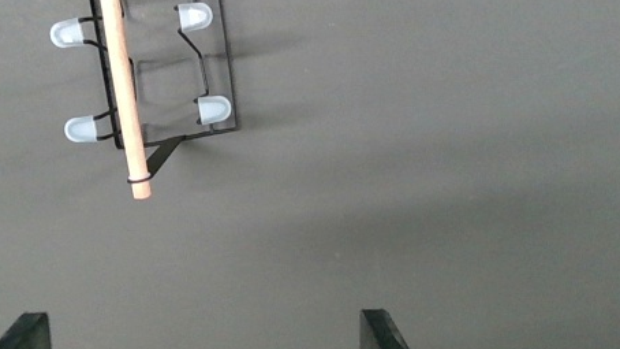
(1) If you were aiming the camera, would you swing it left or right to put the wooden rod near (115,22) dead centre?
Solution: Left.
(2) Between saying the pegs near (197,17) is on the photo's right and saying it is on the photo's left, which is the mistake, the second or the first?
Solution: The first.
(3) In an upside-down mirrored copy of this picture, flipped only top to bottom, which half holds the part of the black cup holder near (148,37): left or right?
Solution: Left.
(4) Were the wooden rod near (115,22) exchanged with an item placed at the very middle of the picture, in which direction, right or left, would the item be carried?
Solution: Left.
